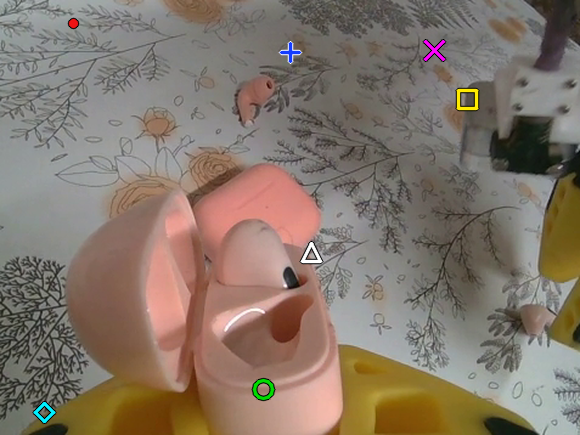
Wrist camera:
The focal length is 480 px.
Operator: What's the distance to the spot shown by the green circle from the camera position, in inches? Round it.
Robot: 2
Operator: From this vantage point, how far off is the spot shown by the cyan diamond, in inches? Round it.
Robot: 6
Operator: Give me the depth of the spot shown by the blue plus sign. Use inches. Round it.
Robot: 13
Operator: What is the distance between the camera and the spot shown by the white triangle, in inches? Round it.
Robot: 9
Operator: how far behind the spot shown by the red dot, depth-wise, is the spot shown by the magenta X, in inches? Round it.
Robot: 7
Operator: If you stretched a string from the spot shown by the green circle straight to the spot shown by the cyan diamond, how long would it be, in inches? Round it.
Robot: 5
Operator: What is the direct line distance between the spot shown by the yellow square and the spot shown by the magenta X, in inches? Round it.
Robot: 10
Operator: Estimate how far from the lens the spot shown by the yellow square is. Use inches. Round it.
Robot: 8
